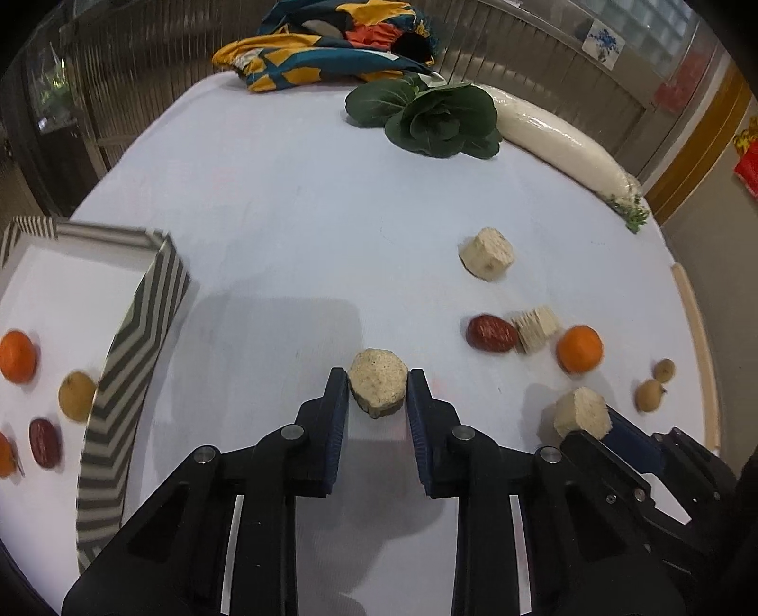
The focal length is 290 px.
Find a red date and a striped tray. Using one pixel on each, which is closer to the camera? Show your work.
Red date: pixel (488, 332), depth ~ 14.3 cm
Striped tray: pixel (132, 356), depth ~ 9.1 cm
Comparison: 9.1 < 14.3
Answer: striped tray
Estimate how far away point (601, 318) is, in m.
0.190
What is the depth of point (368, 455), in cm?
11.7
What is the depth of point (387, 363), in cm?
11.9
